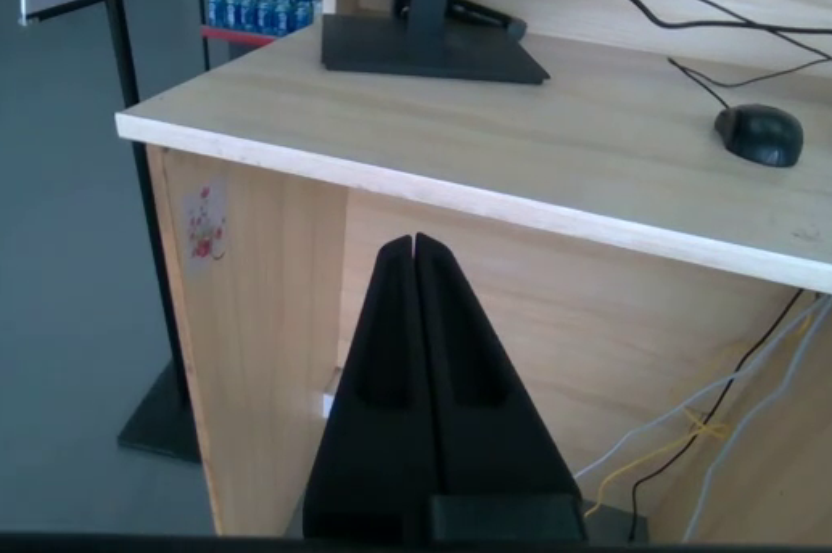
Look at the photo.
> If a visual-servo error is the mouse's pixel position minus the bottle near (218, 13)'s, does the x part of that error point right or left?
right
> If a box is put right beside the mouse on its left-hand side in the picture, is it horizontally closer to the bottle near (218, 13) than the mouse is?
yes
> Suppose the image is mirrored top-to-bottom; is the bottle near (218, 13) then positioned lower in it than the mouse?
yes
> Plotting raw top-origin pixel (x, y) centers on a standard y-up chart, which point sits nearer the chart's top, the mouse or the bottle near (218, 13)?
the mouse
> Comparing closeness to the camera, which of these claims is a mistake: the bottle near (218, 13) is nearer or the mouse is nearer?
the bottle is nearer
